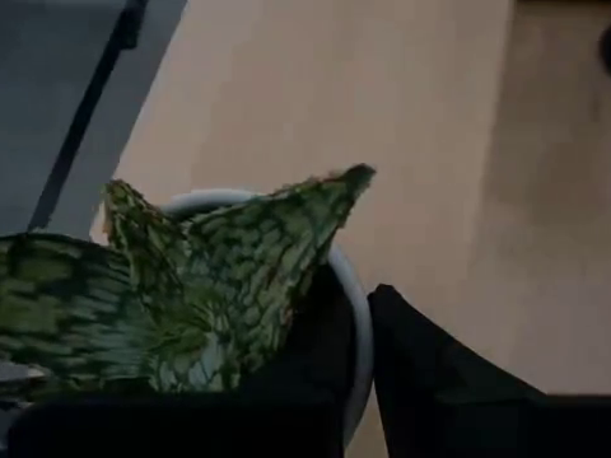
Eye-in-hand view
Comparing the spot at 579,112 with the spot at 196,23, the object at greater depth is the spot at 579,112.
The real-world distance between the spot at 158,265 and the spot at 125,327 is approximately 17 mm.
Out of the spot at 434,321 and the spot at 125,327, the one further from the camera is the spot at 434,321.
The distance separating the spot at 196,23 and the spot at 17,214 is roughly 1465 mm.
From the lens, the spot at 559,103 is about 344 mm away.
